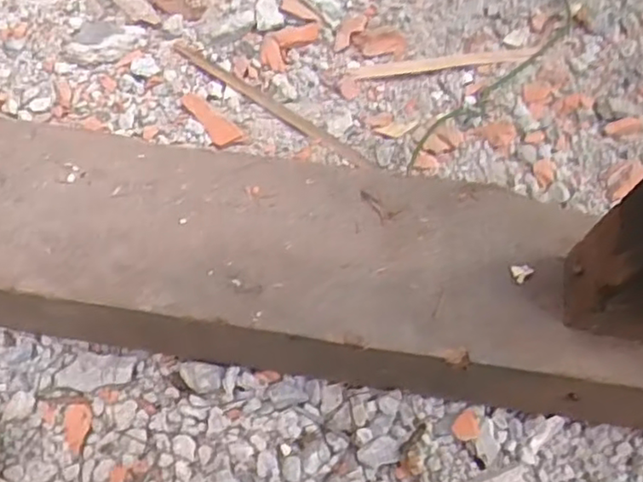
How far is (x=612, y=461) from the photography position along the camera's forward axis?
0.456 metres

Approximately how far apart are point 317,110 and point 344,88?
0.035 meters

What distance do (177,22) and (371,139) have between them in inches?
8.47

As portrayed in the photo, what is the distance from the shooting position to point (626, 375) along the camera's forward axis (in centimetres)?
39.0

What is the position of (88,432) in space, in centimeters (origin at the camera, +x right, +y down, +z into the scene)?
(-15.6, 12.8, 44.2)

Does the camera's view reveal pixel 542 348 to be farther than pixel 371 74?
No

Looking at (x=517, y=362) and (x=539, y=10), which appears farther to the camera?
(x=539, y=10)

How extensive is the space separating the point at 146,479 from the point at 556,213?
0.313 metres

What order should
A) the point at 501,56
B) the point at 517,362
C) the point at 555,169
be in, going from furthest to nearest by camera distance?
1. the point at 501,56
2. the point at 555,169
3. the point at 517,362

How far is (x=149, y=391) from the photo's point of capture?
0.460 m

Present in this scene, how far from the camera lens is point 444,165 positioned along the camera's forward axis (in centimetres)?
55.8

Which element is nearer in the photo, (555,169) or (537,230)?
(537,230)

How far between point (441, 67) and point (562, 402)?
32.6 cm

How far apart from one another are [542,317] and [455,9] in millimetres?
366

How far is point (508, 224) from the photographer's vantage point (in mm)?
428

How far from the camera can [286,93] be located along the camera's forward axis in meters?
0.583

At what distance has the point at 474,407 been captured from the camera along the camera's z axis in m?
0.449

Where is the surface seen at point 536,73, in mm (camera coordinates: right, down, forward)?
(194, -151, 614)

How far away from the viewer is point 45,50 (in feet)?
1.950

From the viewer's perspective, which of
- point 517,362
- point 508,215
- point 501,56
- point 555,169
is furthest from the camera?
point 501,56

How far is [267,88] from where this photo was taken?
1.925 ft

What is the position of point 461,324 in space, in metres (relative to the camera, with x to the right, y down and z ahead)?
(0.084, 0.050, 0.406)

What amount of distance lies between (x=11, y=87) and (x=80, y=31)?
0.082 meters
